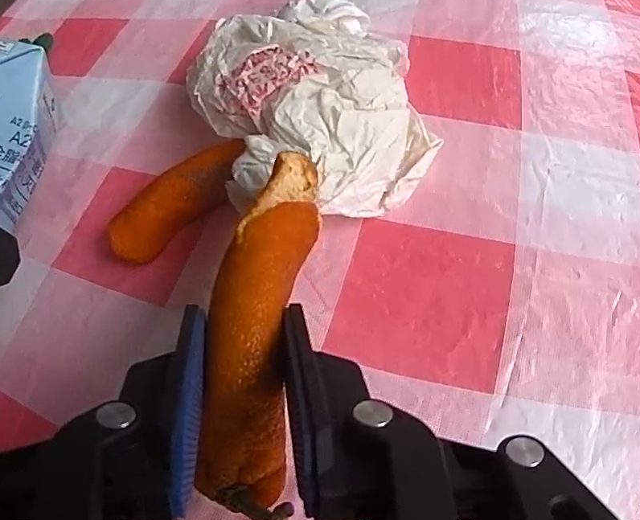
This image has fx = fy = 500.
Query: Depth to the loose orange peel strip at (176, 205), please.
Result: About 16.9 cm
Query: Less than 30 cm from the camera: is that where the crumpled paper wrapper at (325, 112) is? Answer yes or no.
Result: Yes
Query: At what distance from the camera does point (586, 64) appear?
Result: About 20.1 cm
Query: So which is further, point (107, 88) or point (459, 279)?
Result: Point (107, 88)
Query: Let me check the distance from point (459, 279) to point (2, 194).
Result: About 15.0 cm
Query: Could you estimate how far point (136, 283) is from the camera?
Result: About 17.0 cm
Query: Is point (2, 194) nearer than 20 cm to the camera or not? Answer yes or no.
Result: Yes
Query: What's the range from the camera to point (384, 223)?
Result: About 17.3 cm
